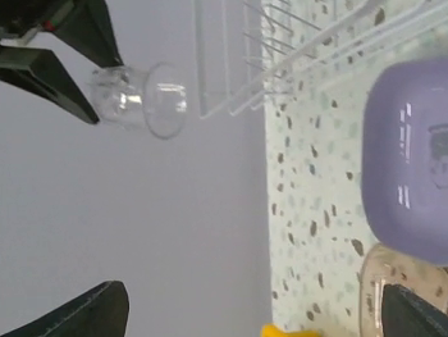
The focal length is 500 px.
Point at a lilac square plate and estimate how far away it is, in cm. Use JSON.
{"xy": [435, 118], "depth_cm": 38.8}
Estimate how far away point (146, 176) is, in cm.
70.5
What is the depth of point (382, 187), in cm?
42.9
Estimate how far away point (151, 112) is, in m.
0.390
